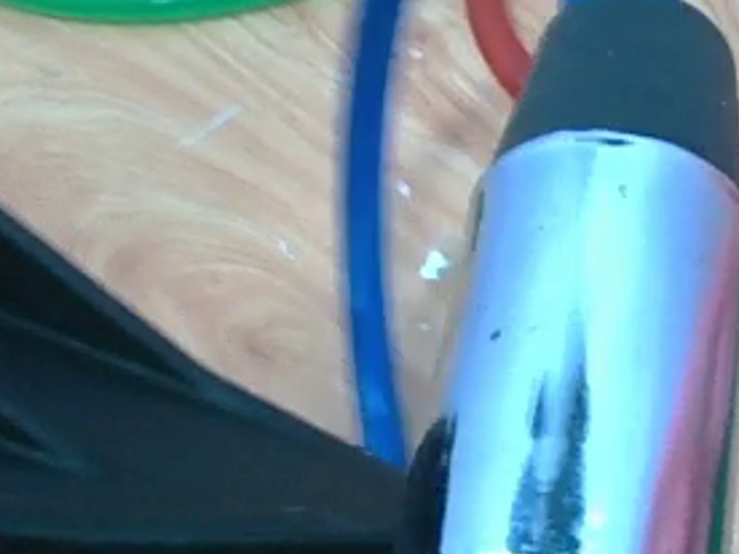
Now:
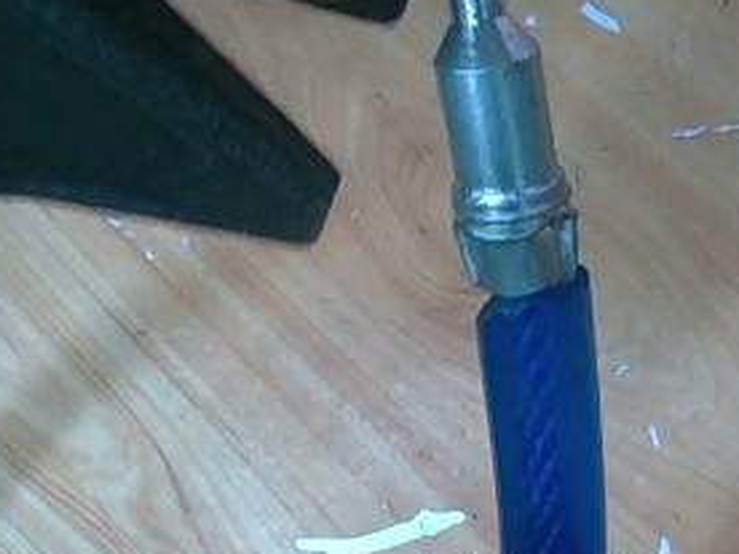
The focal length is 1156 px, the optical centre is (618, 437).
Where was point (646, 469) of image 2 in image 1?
out of view
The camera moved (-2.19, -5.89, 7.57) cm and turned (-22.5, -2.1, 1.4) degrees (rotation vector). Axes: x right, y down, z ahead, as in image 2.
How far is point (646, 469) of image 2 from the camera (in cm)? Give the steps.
Match in image 1: out of view, so can't triangulate
Estimated depth: about 21.7 cm
